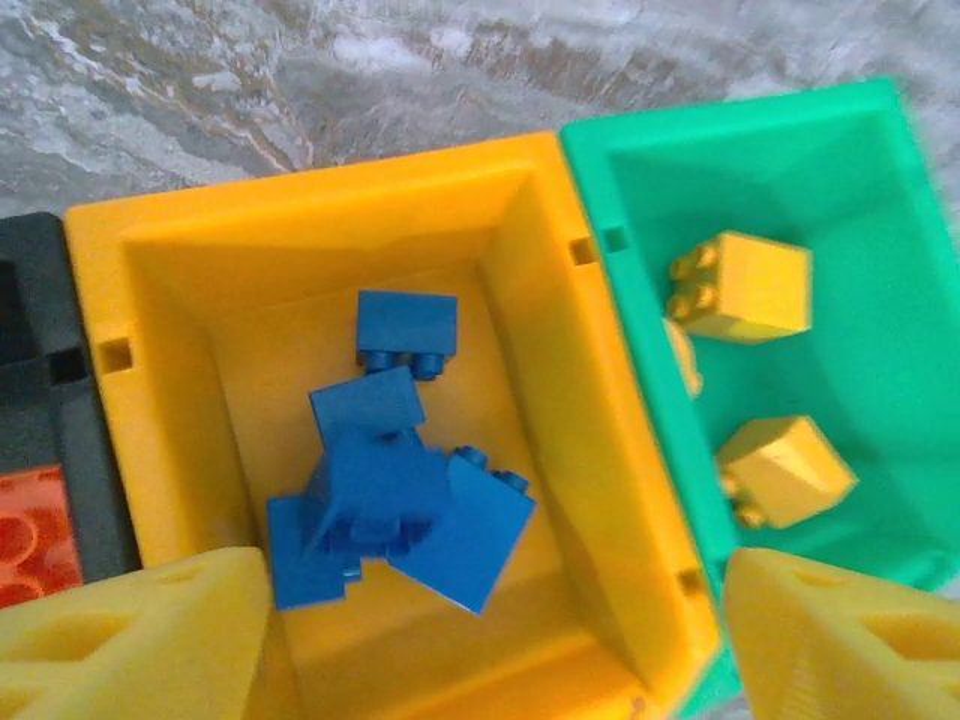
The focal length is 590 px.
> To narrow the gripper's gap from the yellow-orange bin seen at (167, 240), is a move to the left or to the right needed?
Left.
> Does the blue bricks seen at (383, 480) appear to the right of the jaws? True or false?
False.
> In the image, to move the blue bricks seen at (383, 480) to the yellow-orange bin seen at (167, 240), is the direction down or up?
Up.
